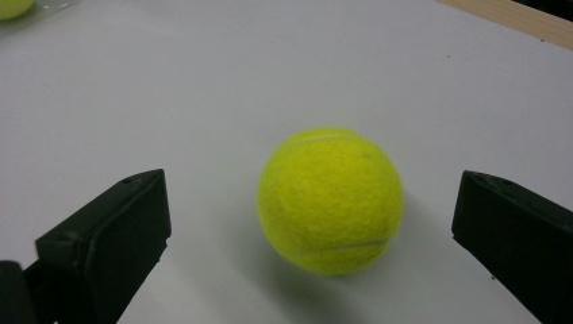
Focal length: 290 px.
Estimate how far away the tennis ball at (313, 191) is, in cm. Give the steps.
Real size ≈ 5.7 cm
Opposite edges: (267, 165), (391, 236)
Size in the image = √((391 - 267)² + (236 - 165)²) = 143 px
Distance = focal length × real size / size in the image = 290 × 5.7 / 143 = 11.6 cm
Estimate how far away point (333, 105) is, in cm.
21.2
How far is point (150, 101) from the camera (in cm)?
21.6
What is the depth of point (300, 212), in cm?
10.9
